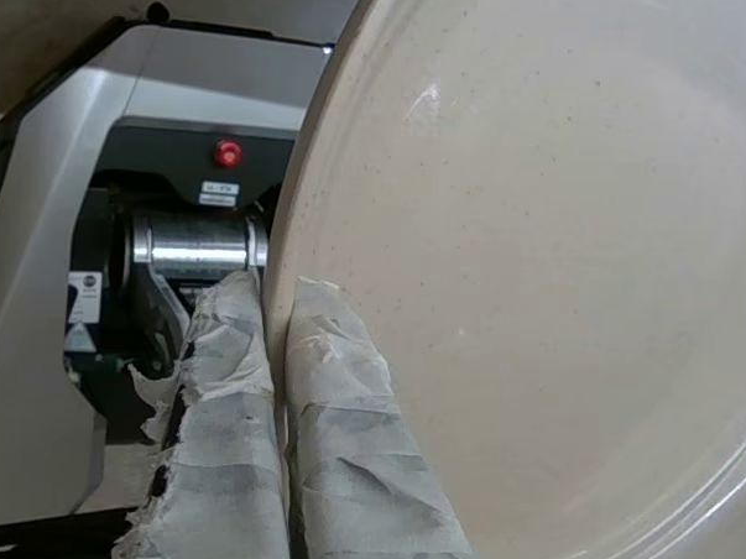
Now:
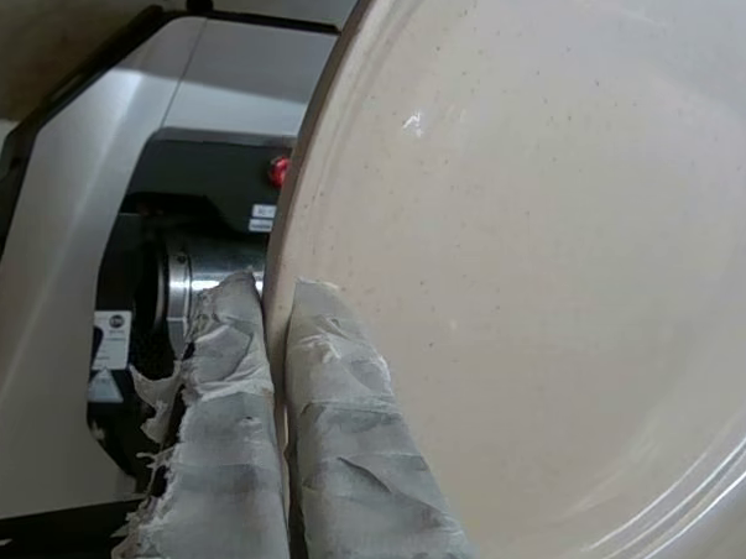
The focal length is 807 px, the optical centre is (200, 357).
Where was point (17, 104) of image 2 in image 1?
[6, 97]
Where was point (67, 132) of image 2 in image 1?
[45, 120]
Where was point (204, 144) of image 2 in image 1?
[160, 130]
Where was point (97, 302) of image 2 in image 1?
[71, 264]
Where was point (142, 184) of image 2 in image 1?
[108, 163]
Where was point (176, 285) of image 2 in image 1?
[139, 251]
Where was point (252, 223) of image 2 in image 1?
[203, 197]
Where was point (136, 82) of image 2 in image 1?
[102, 78]
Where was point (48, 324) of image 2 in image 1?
[30, 281]
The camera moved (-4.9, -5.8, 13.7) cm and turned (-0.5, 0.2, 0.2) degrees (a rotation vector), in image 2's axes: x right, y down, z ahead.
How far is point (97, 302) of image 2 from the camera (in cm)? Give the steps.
Same point in image 1: (71, 264)
Lens distortion: small
Corrected for the turn = (71, 264) rotated by (0.5, -0.2, -0.2) degrees = (68, 257)
Parallax in y = 257 - 302 = -45 px
Pixels from centre = 257 - 357 = -100 px
Depth = (focal length * move down - pixels from centre * move ahead) / parallax = (807 * (-5.8) - (-100) * 13.7) / (-45) = (-4680.6 - (-1370)) / (-45) = -3310.6 / (-45) = 73.6 cm
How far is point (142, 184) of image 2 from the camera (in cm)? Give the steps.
Same point in image 1: (108, 163)
Lens distortion: small
Corrected for the turn = (108, 163) rotated by (0.5, -0.2, -0.2) degrees = (104, 156)
Parallax in x = 104 - 142 = -38 px
Pixels from centre = 104 - 200 = -96 px
Depth = (focal length * move right - pixels from centre * move ahead) / parallax = (807 * (-4.9) - (-96) * 13.7) / (-38) = (-3954.3 - (-1315.2)) / (-38) = -2639.1 / (-38) = 69.5 cm
